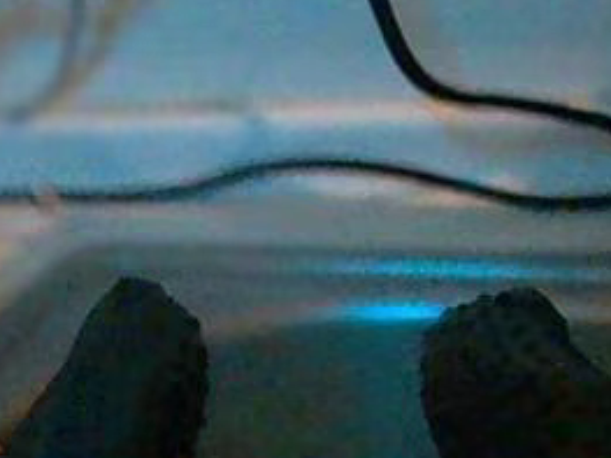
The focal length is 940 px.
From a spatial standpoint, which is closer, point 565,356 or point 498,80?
point 565,356

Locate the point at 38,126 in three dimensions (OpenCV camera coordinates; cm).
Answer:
(-12.5, -4.8, 43.2)

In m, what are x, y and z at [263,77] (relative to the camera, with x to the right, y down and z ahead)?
(-0.019, -0.065, 0.406)

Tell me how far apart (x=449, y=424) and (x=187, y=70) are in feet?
1.102

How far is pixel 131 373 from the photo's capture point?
0.084m

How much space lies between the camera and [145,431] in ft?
0.249

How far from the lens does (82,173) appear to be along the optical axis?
42.8cm

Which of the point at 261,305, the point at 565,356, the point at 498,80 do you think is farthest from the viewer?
the point at 498,80

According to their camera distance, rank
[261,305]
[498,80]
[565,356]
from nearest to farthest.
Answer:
[565,356]
[261,305]
[498,80]

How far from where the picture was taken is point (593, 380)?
83 mm

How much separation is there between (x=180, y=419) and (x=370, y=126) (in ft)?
1.037

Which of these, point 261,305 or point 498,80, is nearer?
point 261,305

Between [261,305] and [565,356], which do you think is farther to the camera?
[261,305]

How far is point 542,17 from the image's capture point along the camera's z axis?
366 millimetres

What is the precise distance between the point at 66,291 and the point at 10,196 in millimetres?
112

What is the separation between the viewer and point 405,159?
0.388 meters

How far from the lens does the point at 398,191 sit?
385 millimetres

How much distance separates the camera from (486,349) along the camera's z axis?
0.303ft

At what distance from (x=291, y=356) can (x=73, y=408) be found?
249 millimetres

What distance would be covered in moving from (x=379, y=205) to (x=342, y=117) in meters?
0.043

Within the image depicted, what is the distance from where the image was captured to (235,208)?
0.396m

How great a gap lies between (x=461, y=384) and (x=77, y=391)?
38mm

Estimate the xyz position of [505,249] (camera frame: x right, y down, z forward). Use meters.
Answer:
(0.070, 0.008, 0.334)
